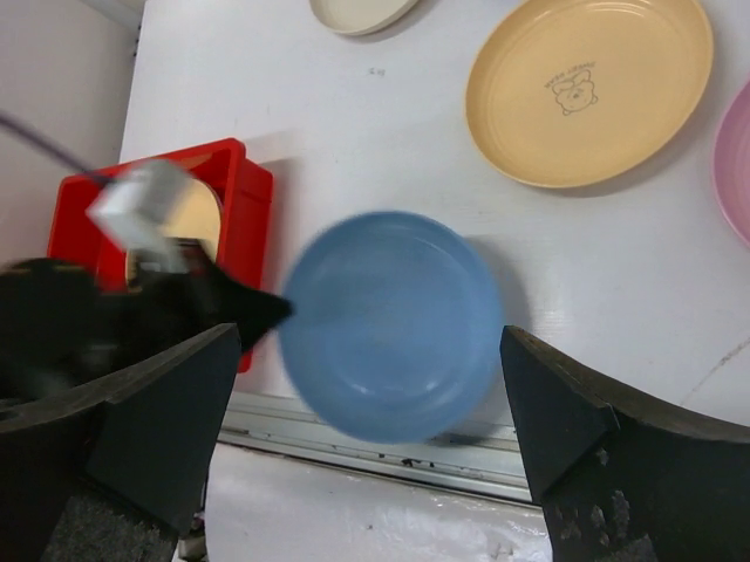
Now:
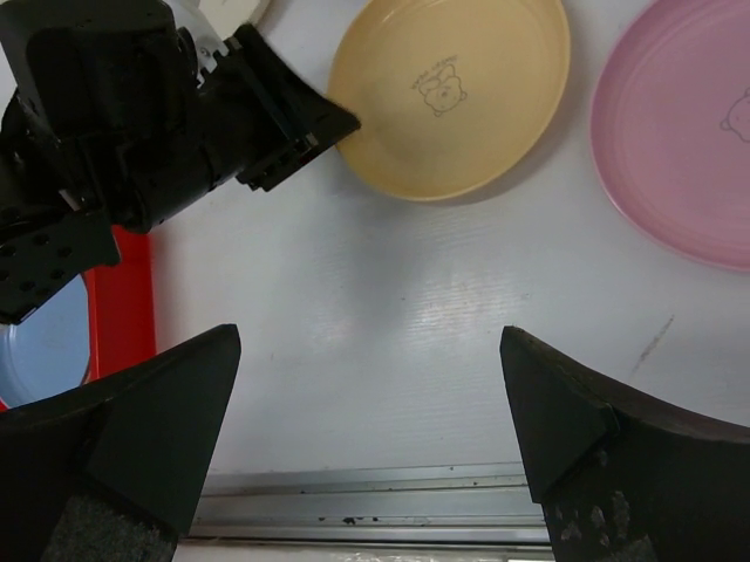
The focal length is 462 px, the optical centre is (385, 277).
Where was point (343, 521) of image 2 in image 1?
[402, 461]
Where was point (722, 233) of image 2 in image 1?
out of view
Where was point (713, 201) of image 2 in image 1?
out of view
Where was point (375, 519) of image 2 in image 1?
[432, 464]
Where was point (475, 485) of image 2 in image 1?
hidden
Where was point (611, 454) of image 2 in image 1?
on the gripper
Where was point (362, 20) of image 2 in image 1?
[512, 19]
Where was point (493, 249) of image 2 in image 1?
[595, 242]
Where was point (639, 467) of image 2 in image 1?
on the gripper
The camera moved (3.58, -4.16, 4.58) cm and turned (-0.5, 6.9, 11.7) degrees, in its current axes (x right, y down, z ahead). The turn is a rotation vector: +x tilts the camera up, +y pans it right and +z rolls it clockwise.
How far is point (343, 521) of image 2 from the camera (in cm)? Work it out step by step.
Match in image 1: (402, 461)
Lens distortion: small
Corrected for the turn = (402, 461) rotated by (0.5, -6.9, -11.7) degrees = (383, 454)
Parallax in y = 454 - 521 = -67 px
Pixels from centre = 454 - 277 = 177 px
Depth = (focal length * move down - pixels from centre * move ahead) / parallax = (462 * (-4.16) - 177 * 4.58) / (-67) = (-1921.92 - 810.66) / (-67) = -2732.58 / (-67) = 40.8 cm
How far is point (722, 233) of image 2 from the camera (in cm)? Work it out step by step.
Match in image 1: out of view, so can't triangulate
Depth by eye: about 28.7 cm
